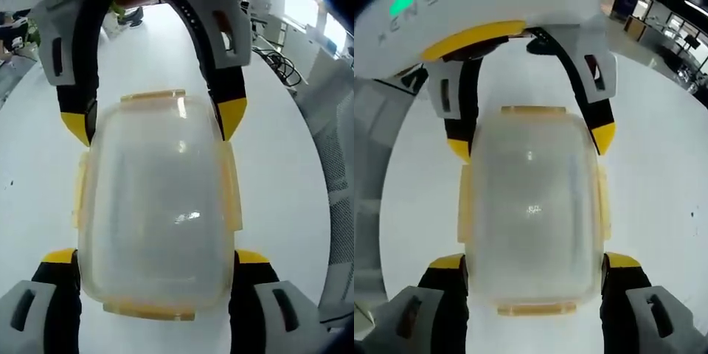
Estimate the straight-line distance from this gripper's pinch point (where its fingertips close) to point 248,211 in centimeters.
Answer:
10.5

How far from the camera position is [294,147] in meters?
0.184

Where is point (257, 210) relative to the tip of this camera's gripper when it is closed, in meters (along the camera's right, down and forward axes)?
(0.108, -0.013, 0.039)

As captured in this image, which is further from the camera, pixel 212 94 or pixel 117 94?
pixel 117 94

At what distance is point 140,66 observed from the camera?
0.275 m

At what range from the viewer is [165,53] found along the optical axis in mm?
288

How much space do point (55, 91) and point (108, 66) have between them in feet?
0.612

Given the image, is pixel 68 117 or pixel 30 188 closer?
pixel 68 117

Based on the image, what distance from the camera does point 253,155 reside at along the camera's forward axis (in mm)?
185

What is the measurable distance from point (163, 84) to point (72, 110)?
20.2 centimetres

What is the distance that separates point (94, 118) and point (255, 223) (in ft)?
0.632

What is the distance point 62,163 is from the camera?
20.8cm

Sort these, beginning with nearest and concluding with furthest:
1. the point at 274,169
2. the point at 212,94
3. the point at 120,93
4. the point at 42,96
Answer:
the point at 212,94
the point at 274,169
the point at 120,93
the point at 42,96

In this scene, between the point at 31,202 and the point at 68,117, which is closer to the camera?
the point at 68,117

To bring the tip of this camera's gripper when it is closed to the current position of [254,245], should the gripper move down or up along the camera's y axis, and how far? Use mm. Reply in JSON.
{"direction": "down", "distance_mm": 26}

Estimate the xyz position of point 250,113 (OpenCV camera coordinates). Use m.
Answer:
(0.116, -0.098, 0.208)

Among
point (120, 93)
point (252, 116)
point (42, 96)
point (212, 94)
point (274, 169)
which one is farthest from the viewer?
point (42, 96)

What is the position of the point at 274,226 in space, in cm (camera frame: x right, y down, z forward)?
(11.7, 5.7, 15.4)

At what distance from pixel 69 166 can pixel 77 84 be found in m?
0.179

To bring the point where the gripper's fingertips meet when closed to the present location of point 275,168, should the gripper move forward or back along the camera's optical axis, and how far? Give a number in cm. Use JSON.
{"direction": "forward", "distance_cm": 5.4}

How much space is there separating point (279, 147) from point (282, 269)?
0.534 ft

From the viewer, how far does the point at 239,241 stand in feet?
0.503

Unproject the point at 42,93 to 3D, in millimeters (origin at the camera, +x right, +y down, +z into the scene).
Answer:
(-459, -298, 327)

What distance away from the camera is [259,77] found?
0.239m

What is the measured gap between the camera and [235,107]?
92mm

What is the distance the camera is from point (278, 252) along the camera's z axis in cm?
14.3

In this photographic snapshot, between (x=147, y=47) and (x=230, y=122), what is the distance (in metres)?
0.399
